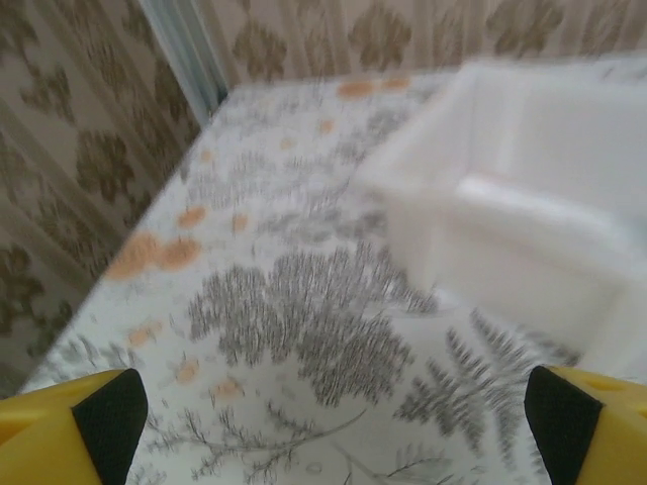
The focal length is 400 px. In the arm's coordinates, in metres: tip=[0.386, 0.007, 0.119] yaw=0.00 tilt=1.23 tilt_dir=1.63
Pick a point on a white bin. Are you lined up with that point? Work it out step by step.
White bin: pixel (526, 203)
Where the gripper would land, going straight down: below the image
Offset right in the image ≈ 0.114 m
Offset up in the image ≈ 0.159 m
Image right, in the arm's axes = (cos(yaw), sin(yaw)) = (cos(0.00), sin(0.00)) = (1.000, 0.000)
Image up, in the arm's axes = (-sin(yaw), cos(yaw)) = (0.000, 1.000)
Move = offset right × image right + offset up × image up = 0.114 × (1.000, 0.000) + 0.159 × (0.000, 1.000) = (0.114, 0.159) m
New position = tip + move = (0.386, 0.007) + (0.114, 0.159) = (0.500, 0.166) m
Length of the move = √(0.114² + 0.159²) = 0.196 m
Lined up (within 0.02 m)? 0.196 ≥ 0.02, so no
